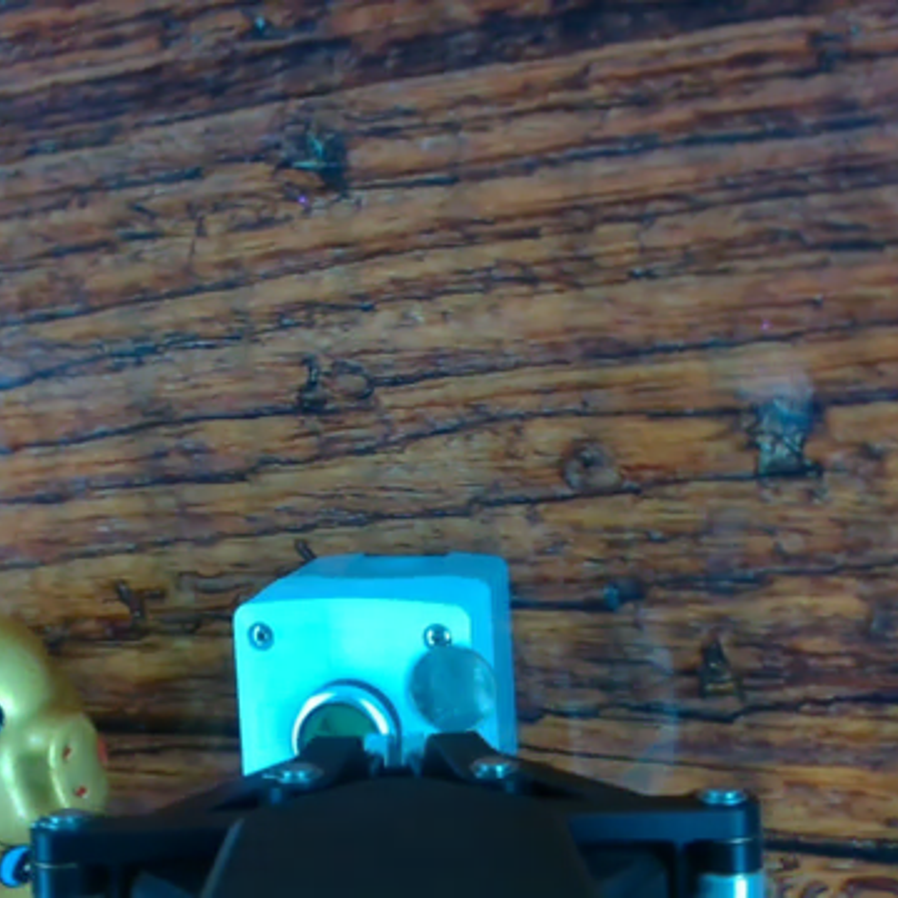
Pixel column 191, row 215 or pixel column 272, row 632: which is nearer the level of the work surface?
pixel column 191, row 215

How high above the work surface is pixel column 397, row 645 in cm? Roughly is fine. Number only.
7

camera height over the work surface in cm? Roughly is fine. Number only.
37

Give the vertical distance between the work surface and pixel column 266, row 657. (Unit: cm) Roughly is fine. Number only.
7

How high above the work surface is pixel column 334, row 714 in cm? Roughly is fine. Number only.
8

